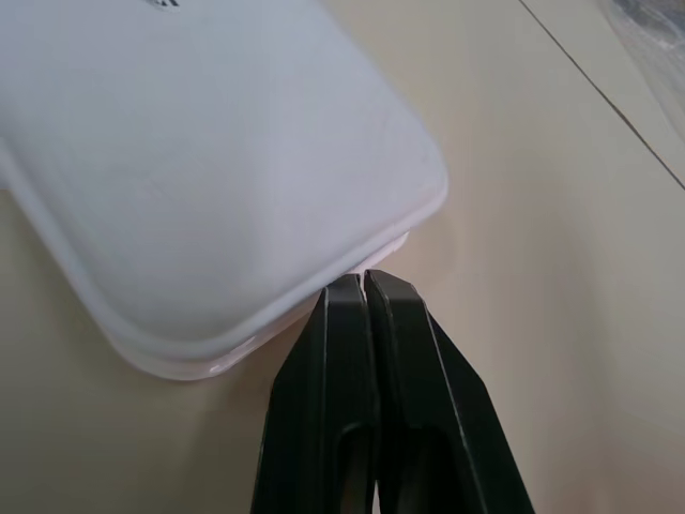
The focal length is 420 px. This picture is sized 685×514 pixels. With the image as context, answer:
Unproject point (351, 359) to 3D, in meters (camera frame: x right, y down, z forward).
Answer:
(0.002, 0.015, 0.063)

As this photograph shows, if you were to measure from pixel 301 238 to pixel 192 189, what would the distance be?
0.080 feet

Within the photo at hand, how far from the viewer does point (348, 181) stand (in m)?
0.101

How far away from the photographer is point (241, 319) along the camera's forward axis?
0.264 ft

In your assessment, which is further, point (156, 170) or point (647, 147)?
point (647, 147)

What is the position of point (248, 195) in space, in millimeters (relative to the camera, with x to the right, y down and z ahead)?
(-19, -13, 90)

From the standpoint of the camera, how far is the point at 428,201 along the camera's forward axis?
4.32 inches

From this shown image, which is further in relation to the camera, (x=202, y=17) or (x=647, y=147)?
(x=647, y=147)

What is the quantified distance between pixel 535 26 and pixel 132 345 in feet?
0.910

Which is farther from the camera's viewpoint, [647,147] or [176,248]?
[647,147]

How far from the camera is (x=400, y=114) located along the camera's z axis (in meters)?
0.115

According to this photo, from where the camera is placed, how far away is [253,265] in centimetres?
8.4

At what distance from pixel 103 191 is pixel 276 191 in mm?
34

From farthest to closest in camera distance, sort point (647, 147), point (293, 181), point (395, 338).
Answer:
point (647, 147), point (293, 181), point (395, 338)

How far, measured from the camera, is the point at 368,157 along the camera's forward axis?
0.345ft

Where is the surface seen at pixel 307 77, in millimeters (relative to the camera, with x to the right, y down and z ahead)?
(-8, -46, 109)

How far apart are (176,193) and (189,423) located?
45 mm

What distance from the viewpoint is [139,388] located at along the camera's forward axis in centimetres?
8.0

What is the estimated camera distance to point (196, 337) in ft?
0.257

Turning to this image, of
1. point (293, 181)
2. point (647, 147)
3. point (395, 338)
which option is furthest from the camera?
point (647, 147)

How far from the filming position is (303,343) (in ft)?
0.220
